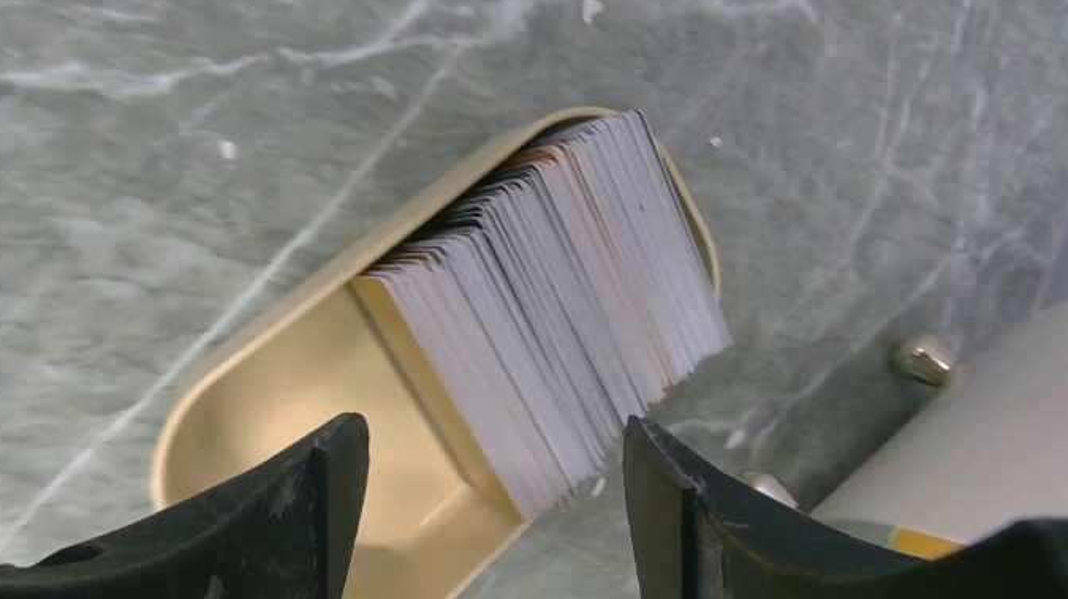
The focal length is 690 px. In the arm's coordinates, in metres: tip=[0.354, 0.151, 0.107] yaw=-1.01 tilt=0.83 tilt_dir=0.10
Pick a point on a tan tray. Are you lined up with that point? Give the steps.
Tan tray: pixel (323, 359)
Going straight down, the gripper lands at: (381, 362)
Error right in the image: about -0.020 m
Error up in the image: about 0.002 m
Image right, in the arm's axes = (cos(yaw), sin(yaw)) = (cos(-1.01), sin(-1.01)) = (0.532, -0.847)
Image up, in the arm's axes = (-sin(yaw), cos(yaw)) = (0.847, 0.532)
Move = error right * image right + error up * image up = -0.020 * (0.532, -0.847) + 0.002 * (0.847, 0.532) = (-0.009, 0.018) m
New position = tip + move = (0.354, 0.151) + (-0.009, 0.018) = (0.345, 0.169) m
Length of the move = sqrt((-0.009)^2 + 0.018^2) = 0.02012 m
Lined up (within 0.02 m)? 0.02012 >= 0.02, so no
